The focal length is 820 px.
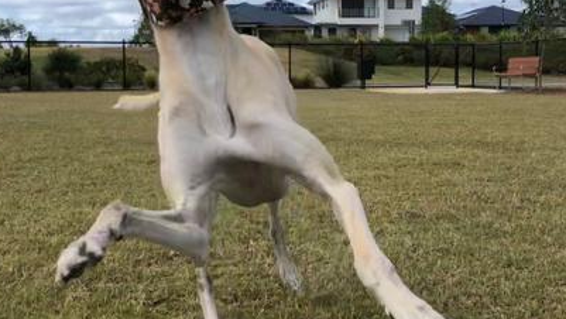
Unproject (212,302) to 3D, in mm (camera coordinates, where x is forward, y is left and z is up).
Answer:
(3192, 272, -553)

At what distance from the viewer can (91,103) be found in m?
18.5

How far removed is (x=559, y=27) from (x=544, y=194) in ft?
113

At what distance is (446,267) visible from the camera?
411 cm

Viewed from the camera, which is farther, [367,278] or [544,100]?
[544,100]

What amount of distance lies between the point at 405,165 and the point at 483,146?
6.43ft

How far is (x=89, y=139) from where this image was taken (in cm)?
1013

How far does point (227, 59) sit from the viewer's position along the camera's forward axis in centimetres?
285

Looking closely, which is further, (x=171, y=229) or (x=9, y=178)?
(x=9, y=178)

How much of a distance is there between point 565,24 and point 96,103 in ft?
87.9

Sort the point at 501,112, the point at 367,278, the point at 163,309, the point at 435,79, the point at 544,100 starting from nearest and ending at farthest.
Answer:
the point at 367,278
the point at 163,309
the point at 501,112
the point at 544,100
the point at 435,79

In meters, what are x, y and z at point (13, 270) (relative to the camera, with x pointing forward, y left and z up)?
(4.15, 1.35, -0.55)

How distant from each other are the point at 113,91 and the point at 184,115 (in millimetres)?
24643

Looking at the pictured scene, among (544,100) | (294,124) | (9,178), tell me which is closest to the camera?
(294,124)

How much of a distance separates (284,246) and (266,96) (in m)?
1.21

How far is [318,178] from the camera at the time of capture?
2643mm

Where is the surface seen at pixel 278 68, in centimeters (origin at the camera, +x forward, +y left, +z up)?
(319, 2, 36)

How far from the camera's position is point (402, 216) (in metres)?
5.37

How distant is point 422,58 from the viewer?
45.3 m

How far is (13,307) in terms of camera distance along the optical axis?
356cm

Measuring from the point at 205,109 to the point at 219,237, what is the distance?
83.3 inches

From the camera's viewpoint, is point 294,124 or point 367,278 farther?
point 294,124

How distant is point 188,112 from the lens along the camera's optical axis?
277 centimetres
